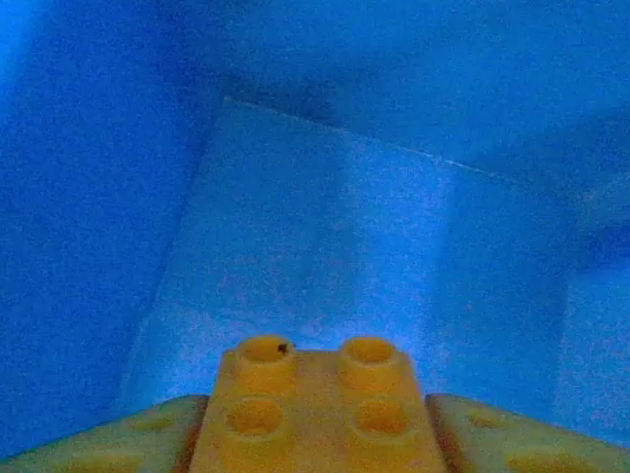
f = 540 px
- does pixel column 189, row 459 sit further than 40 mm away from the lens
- yes
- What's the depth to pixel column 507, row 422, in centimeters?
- 7.9 cm
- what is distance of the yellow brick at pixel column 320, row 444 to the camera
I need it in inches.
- 2.8 in
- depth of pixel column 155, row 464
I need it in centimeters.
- 6.7 cm
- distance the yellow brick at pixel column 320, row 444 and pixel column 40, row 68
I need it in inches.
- 2.4 in
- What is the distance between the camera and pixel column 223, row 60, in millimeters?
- 161 mm
